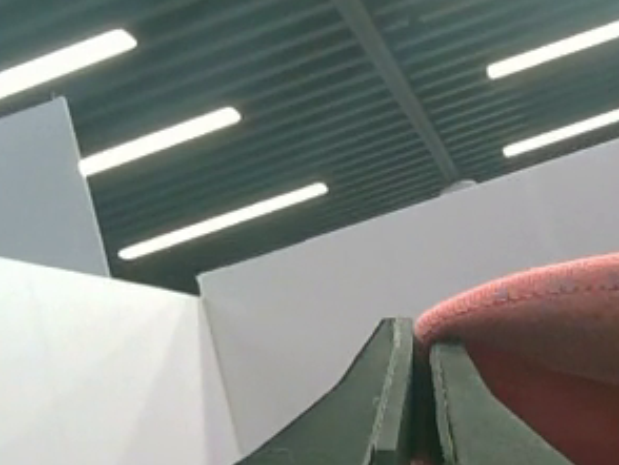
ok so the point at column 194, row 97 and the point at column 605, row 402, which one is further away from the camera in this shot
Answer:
The point at column 194, row 97, I'd say.
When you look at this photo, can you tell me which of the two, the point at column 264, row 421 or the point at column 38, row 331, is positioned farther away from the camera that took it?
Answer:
My answer is the point at column 264, row 421.
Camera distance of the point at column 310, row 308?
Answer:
Close to 88.2 cm.
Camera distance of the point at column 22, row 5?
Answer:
Approximately 282.3 cm.
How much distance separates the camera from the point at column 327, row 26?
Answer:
About 301.6 cm from the camera.
